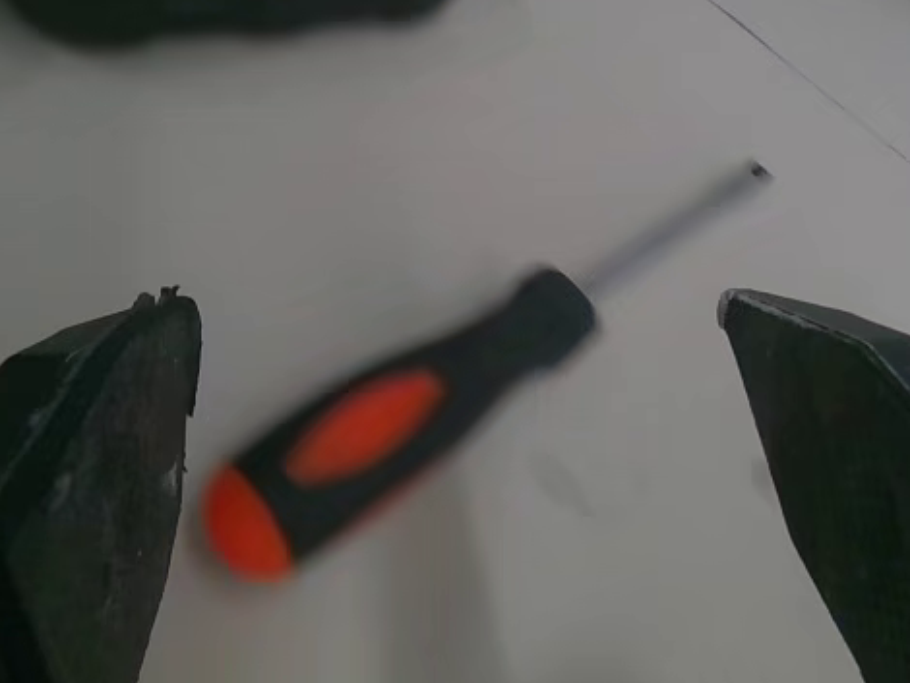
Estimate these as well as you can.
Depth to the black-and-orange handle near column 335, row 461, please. Estimated at 5.2 inches.
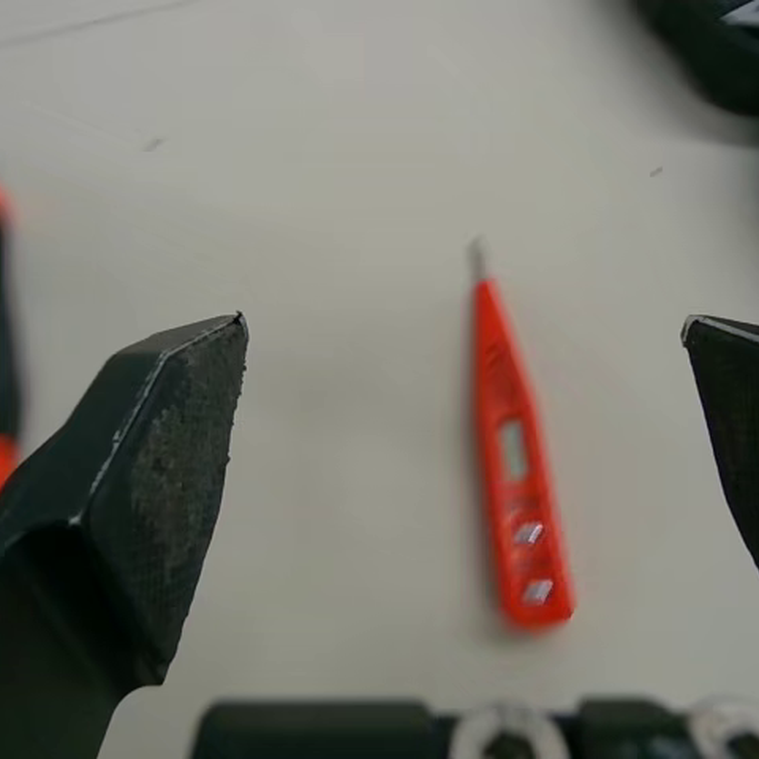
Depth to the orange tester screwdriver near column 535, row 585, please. Estimated at 6.1 inches.
